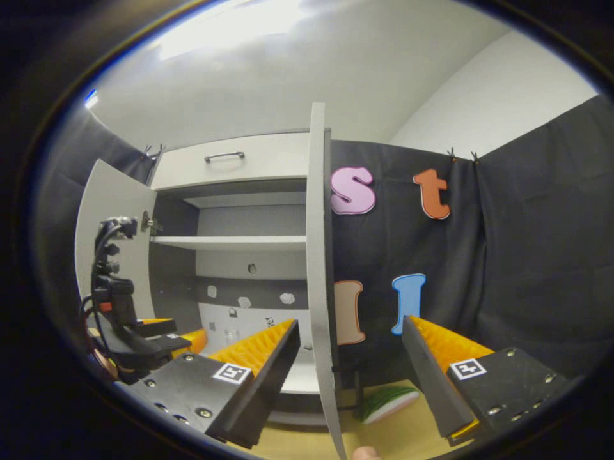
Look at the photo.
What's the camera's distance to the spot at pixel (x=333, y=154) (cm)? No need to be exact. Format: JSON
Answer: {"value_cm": 85}
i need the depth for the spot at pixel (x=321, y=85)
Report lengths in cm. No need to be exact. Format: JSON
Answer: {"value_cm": 130}
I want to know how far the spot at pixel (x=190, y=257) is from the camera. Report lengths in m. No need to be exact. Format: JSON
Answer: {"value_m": 0.67}
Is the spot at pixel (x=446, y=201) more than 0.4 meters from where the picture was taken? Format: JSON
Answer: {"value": true}
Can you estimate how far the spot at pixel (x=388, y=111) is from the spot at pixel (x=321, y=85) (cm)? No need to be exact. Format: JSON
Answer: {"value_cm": 67}
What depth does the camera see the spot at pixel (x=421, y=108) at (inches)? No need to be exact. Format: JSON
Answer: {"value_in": 50}
